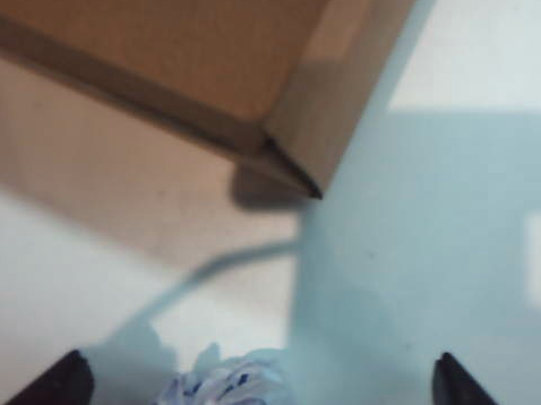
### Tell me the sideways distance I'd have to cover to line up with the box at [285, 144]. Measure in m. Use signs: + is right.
0.006

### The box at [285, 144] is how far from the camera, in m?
0.064

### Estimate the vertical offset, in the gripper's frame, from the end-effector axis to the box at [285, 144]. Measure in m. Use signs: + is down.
-0.051

